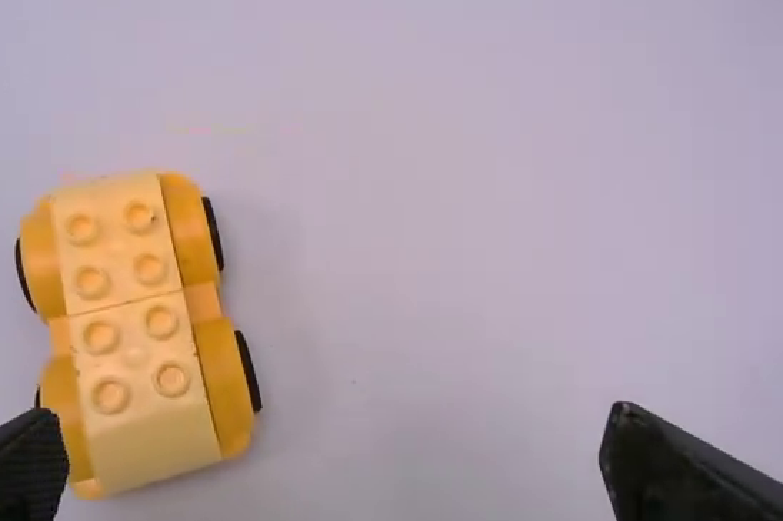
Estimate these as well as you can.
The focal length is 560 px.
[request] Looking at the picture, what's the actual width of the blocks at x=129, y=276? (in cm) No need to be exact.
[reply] 5 centimeters
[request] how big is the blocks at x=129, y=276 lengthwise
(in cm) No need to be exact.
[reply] 9 centimeters
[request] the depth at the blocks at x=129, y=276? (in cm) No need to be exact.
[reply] 16 centimeters
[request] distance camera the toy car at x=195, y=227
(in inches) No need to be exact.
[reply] 7 inches
